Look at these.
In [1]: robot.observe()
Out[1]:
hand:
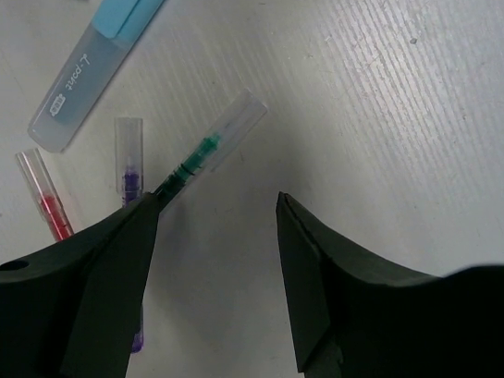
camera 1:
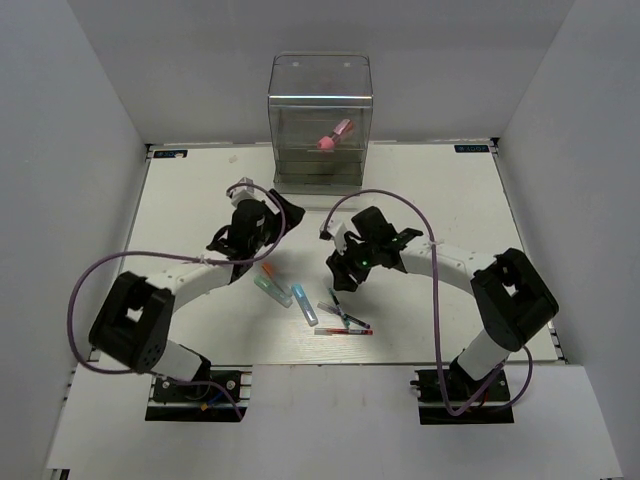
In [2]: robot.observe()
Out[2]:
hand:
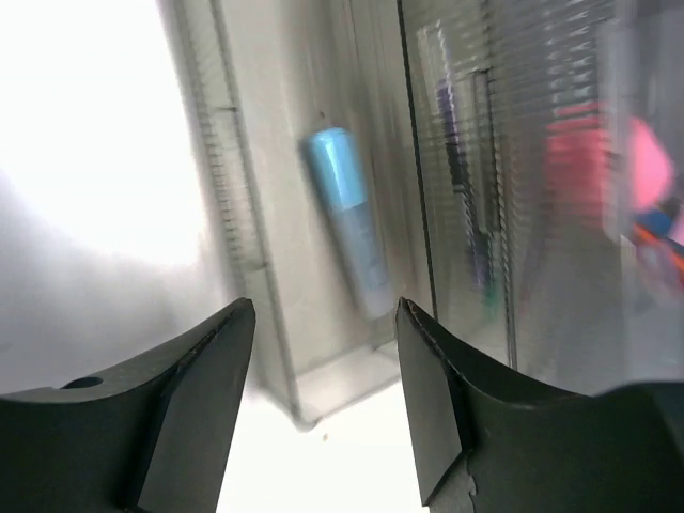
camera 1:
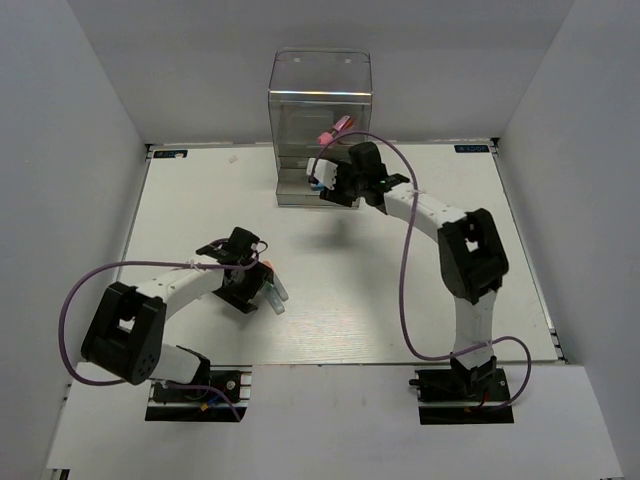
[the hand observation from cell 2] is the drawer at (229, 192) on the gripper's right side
No.
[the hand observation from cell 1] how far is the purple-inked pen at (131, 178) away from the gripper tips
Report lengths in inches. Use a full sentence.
The Euclidean distance from the gripper fingertips to the purple-inked pen at (131, 178) is 2.8 inches.
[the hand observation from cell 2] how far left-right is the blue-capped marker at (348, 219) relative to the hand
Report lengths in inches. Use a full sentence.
Compared with the fingertips, the blue-capped marker at (348, 219) sits off to the side by 0.4 inches to the right.
